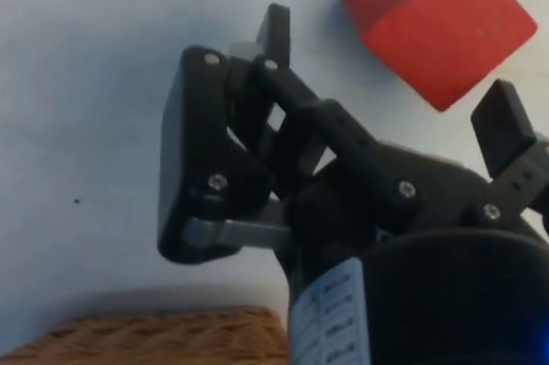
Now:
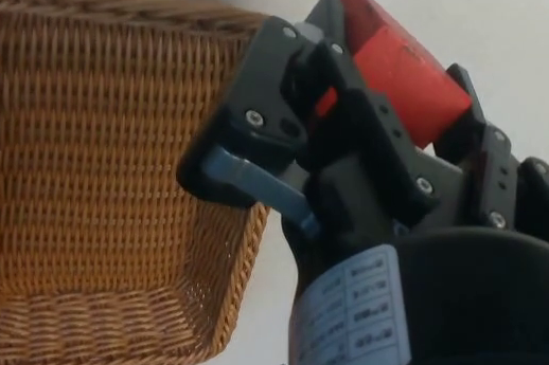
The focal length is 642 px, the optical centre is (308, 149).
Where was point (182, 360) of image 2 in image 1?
out of view
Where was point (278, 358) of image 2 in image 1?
out of view
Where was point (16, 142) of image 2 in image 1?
out of view
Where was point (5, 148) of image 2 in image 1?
out of view
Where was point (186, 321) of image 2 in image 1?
out of view
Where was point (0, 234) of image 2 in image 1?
out of view
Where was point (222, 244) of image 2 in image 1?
out of view
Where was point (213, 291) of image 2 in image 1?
out of view
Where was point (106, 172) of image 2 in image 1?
out of view
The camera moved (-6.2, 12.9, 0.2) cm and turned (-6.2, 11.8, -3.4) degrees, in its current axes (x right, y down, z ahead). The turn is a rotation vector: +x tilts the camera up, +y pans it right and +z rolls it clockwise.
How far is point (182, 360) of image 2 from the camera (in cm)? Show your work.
In image 1: out of view, so can't triangulate
Depth ~ 47.6 cm
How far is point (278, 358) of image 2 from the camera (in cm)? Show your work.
In image 1: out of view, so can't triangulate
Depth ~ 62.2 cm
